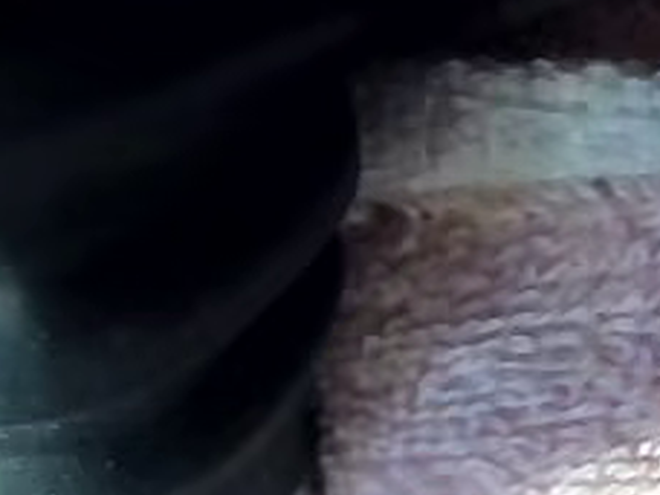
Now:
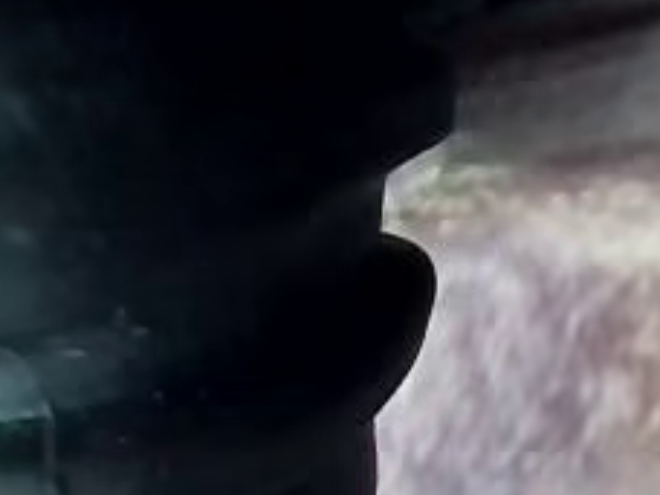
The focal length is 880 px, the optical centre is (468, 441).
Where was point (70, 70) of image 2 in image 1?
on the gripper
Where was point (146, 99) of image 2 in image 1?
on the gripper
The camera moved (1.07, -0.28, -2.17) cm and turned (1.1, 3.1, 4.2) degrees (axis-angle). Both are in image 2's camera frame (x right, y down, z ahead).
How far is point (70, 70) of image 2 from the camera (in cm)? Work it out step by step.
Same point in image 1: it moves with the camera, so can't triangulate
Estimated depth: about 4.5 cm
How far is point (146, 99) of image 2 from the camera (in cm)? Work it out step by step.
Same point in image 1: it moves with the camera, so can't triangulate
Estimated depth: about 4.7 cm
